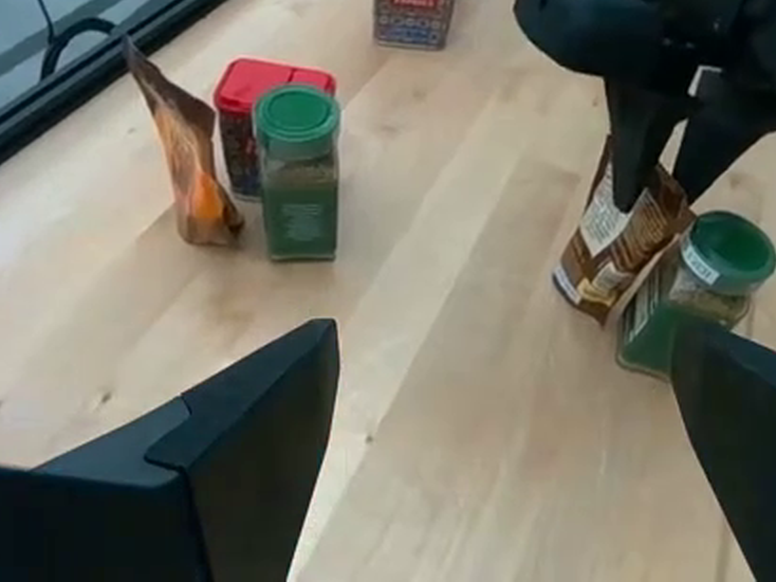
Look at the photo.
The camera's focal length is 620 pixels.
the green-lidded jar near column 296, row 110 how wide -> 3.9 cm.
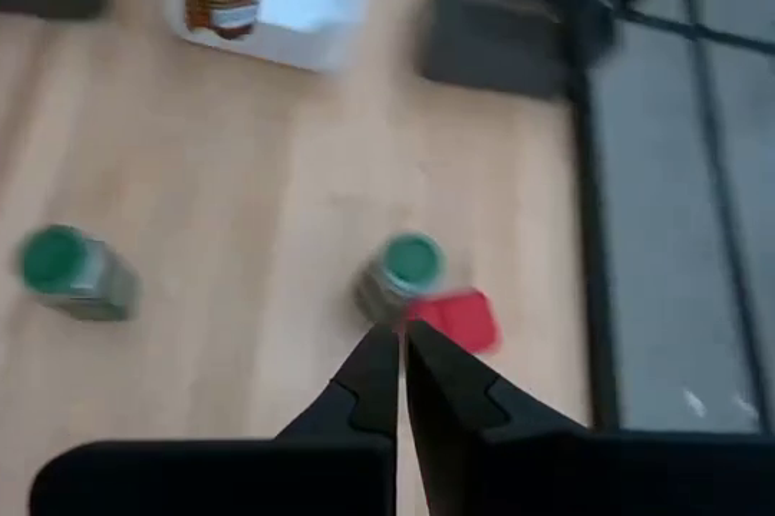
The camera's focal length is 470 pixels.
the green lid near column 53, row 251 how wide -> 3.6 cm.
